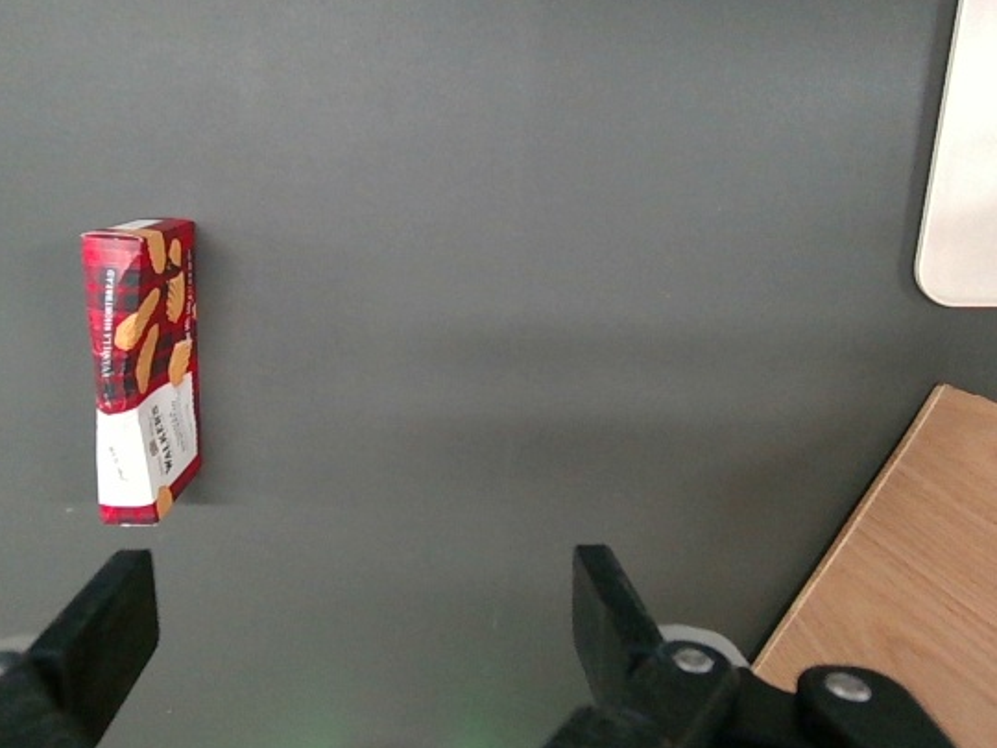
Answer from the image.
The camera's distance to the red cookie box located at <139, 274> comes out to 18 in.
